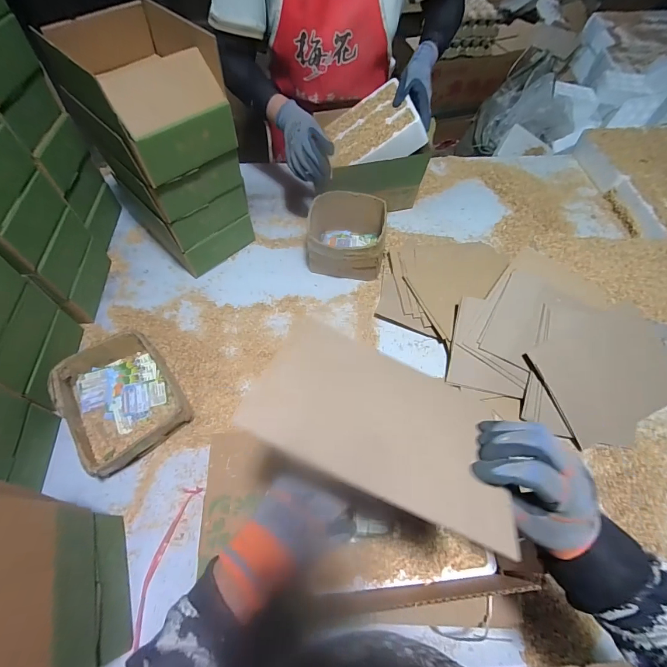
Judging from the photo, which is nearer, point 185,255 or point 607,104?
point 185,255

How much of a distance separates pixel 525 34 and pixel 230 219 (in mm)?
2304

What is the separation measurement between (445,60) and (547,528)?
89.68 inches

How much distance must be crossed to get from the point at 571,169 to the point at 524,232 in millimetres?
356

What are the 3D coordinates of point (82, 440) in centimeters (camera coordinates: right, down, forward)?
(-44.8, 19.2, 63.7)

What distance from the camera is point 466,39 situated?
179.4 centimetres

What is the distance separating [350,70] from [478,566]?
1037mm

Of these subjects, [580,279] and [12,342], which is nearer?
[12,342]

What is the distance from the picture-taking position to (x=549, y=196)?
100.9cm

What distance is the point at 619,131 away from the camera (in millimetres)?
1118

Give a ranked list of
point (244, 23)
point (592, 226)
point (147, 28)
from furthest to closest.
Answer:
point (592, 226), point (244, 23), point (147, 28)

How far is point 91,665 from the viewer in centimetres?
43.8

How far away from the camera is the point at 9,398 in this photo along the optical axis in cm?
59.9

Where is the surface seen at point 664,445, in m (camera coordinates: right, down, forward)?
(0.635, 0.215, 0.683)

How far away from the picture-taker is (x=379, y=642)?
48.7 centimetres

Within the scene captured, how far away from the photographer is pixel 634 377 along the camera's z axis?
0.69m

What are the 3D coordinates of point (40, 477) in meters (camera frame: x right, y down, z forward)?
(-0.531, 0.261, 0.645)

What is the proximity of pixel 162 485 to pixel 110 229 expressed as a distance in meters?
0.69

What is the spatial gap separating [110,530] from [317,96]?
3.379 ft

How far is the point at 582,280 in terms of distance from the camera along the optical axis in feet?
2.60

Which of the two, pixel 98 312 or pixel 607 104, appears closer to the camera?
pixel 98 312

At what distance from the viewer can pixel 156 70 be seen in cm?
75.5

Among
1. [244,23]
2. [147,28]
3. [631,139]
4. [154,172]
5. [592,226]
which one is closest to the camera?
[154,172]
